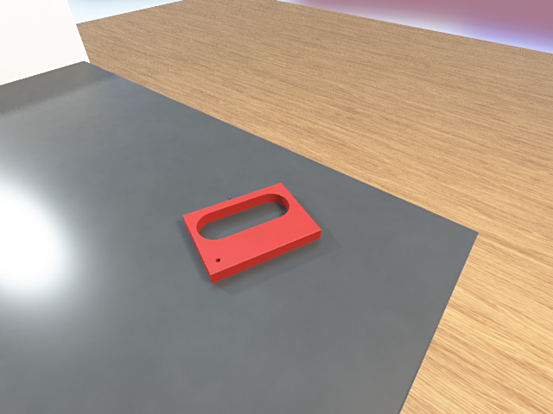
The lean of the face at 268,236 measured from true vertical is 90 degrees.
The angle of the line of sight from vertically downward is 47 degrees.
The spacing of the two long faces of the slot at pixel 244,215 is 5 cm.
